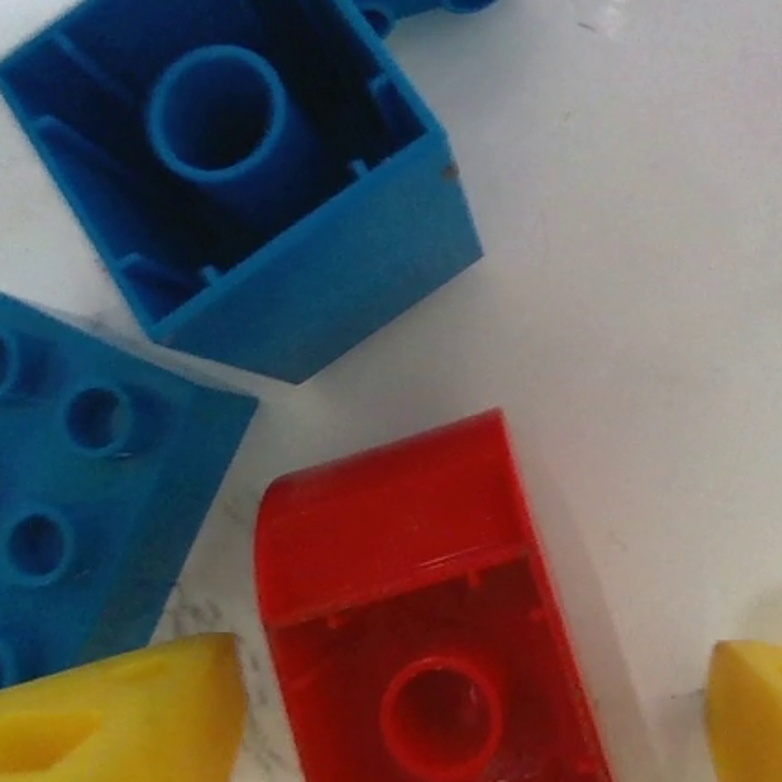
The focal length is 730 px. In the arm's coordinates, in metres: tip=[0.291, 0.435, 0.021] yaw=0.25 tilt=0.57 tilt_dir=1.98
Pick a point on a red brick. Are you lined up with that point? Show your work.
Red brick: at (416, 666)
Going straight down, the gripper lands at: (475, 675)
Gap right in the picture ≈ -0.005 m
Gap up in the picture ≈ 0.005 m
Picture right, in the arm's axes = (cos(yaw), sin(yaw)) = (cos(0.25), sin(0.25)) = (0.969, 0.247)
Picture up, in the arm's axes = (-sin(yaw), cos(yaw)) = (-0.247, 0.969)
Move = gap right · picture right + gap up · picture up = -0.005 · (0.969, 0.247) + 0.005 · (-0.247, 0.969) = (-0.006, 0.004) m
Target = tip + move = (0.291, 0.435) + (-0.006, 0.004) = (0.285, 0.439) m
Distance to move = √((-0.006)² + 0.004²) = 0.007 m
Lined up (within 0.02 m)? 0.007 < 0.02, so yes
